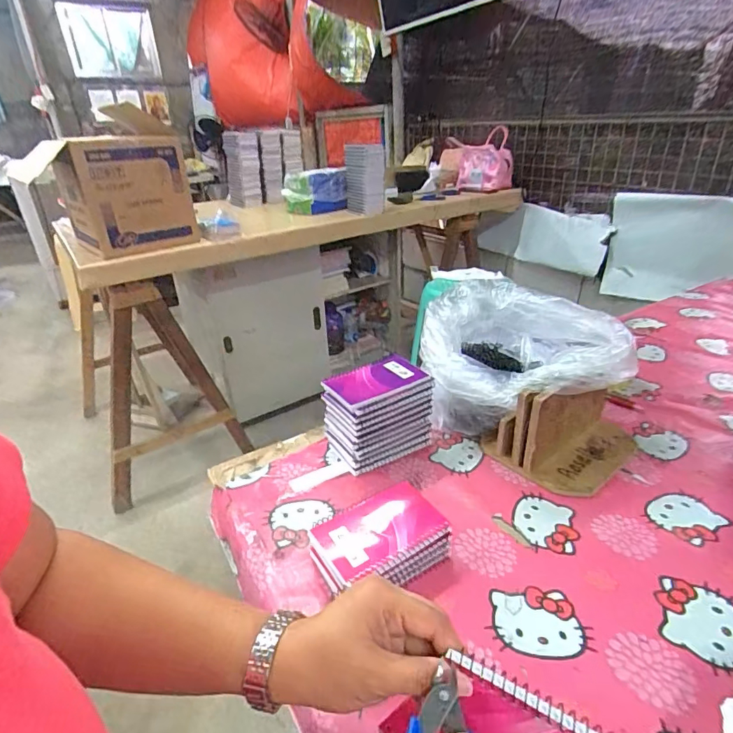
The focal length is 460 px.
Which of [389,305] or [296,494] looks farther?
[389,305]

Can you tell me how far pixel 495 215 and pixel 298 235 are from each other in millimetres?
1015

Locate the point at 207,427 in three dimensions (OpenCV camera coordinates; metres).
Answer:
(-0.564, 0.217, 1.628)

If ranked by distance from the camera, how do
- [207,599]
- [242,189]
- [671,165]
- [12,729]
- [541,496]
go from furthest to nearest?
[242,189] → [671,165] → [541,496] → [207,599] → [12,729]

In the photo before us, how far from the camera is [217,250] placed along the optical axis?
141.6cm

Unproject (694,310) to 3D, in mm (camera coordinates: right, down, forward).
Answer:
(760, -130, 1063)

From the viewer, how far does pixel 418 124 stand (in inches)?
95.73

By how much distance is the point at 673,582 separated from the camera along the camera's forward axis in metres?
0.470

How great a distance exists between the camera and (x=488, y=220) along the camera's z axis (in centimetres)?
217.6

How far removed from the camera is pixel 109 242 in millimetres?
1289

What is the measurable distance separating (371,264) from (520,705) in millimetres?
1969

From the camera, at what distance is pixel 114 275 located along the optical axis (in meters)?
1.273

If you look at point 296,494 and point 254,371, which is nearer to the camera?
point 296,494

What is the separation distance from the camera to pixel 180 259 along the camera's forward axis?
1.373 m

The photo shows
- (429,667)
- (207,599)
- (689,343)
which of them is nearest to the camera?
(429,667)

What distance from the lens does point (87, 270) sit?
1228mm

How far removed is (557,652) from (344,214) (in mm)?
1514

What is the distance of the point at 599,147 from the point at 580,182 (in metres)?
0.159

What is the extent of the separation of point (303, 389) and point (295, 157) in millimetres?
1000

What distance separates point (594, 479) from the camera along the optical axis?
591 millimetres

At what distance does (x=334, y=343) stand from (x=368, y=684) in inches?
78.50

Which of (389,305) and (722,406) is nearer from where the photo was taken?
(722,406)

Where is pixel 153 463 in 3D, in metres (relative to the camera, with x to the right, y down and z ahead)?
(-0.800, 0.364, 1.727)
